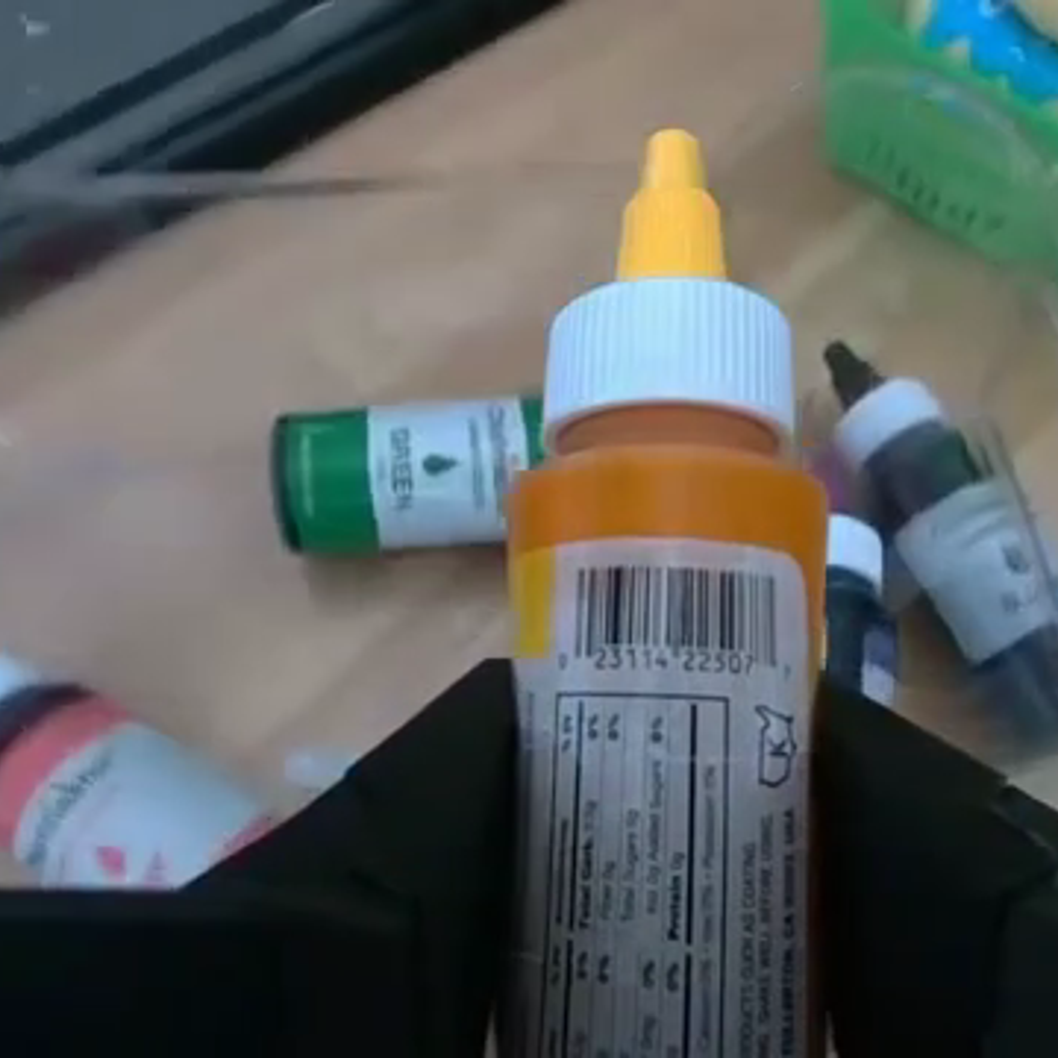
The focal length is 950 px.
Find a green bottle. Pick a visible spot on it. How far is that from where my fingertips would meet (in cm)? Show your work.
Where the fingertips would meet: pixel (640, 705), depth ≈ 11.0 cm
Green bottle: pixel (389, 474), depth ≈ 22.2 cm
Ahead = object depth - fingertip depth = 22.2 - 11.0 = 11.2 cm
Right of the fingertips ≈ -4.8 cm
Down from the fingertips ≈ -3.4 cm
Straight-line distance = √(ahead² + right² + down²) = √(11.2² + (-4.8)² + (-3.4)²) = 12.7 cm
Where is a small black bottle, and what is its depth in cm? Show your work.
Position in the image: (950, 518)
Opposite edges: (912, 572), (1020, 507)
Size in pixels = √((1020 - 912)² + (572 - 507)²) = 126 px
True size ≈ 2.9 cm
Distance = focal length · true size / size in pixels = 950 · 2.9 / 126 = 21.9 cm
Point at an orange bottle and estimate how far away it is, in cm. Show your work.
Position in the image: (665, 509)
Opposite edges: (514, 592), (820, 596)
Size in pixels = √((820 - 514)² + (596 - 592)²) = 306 px
True size ≈ 2.9 cm
Distance = focal length · true size / size in pixels = 950 · 2.9 / 306 = 9.0 cm
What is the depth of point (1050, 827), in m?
0.07
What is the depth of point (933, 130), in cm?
28.8
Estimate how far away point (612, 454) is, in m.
0.09
